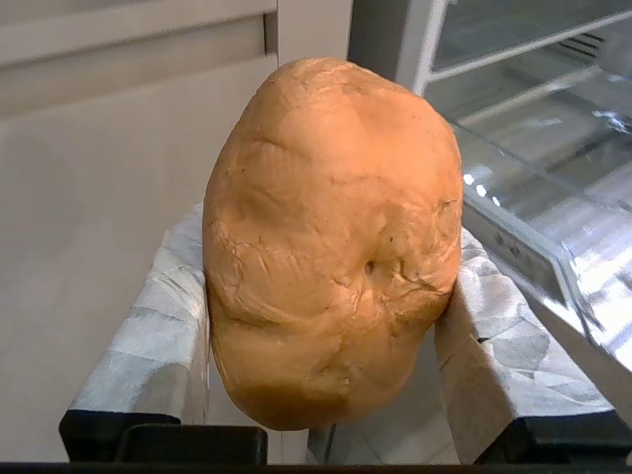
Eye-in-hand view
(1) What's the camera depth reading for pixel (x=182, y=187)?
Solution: 0.313 m
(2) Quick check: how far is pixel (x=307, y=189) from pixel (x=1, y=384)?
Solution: 0.338 m
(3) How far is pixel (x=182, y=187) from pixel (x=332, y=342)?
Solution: 0.238 m
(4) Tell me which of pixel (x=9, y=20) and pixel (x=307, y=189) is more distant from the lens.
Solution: pixel (x=9, y=20)
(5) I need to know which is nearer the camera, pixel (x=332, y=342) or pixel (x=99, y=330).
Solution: pixel (x=332, y=342)
